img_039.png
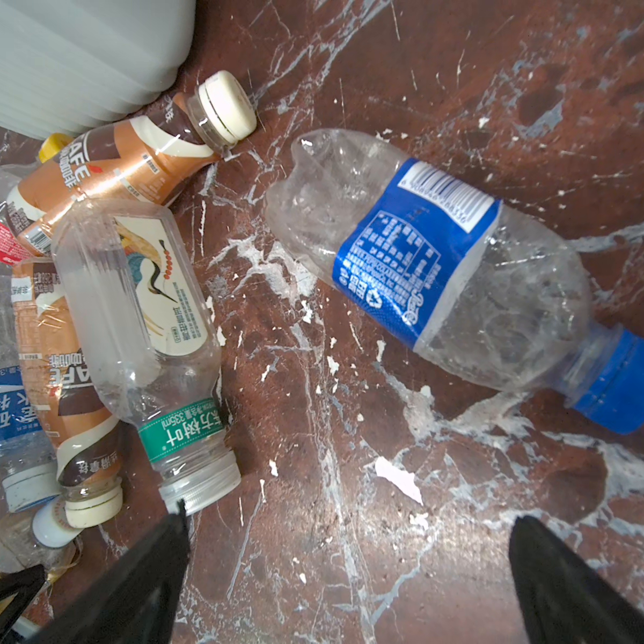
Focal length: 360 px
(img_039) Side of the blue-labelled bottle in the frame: right.
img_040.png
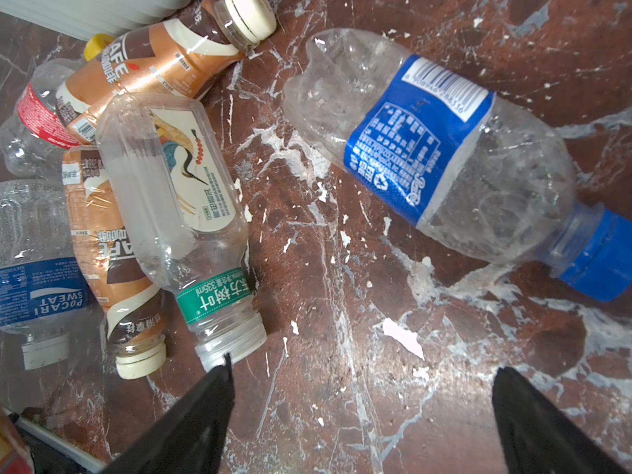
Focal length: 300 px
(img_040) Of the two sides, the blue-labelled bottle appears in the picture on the right.
